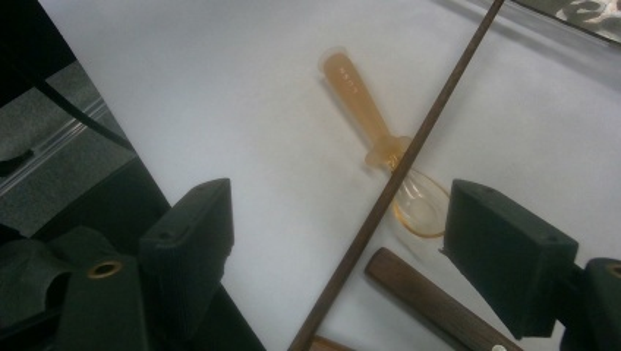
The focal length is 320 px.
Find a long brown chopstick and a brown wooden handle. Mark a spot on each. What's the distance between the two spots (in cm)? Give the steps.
Long brown chopstick: pixel (337, 282), depth ≈ 15.7 cm
Brown wooden handle: pixel (388, 271), depth ≈ 14.6 cm
Gap in the image plane ≈ 2.4 cm
Depth gap = 15.7 − 14.6 = 1.1 cm
Distance = √(gap in the image plane² + depth gap²) = √(2.4² + 1.1²) = 2.6 cm
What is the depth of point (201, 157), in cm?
20.6
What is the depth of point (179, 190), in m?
0.199
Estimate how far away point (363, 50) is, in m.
0.213
